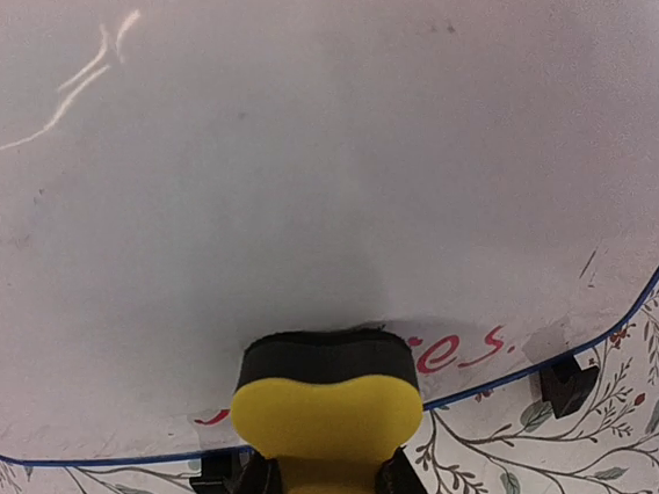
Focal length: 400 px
**Depth reading at the surface at 440,126 in centimetres?**
6cm

**delta depth the surface at 174,485 vs the surface at 480,299 in centimetres?**
5cm

**Would you say the surface at 284,482 sits under 10cm away from the camera? Yes or no?**
yes

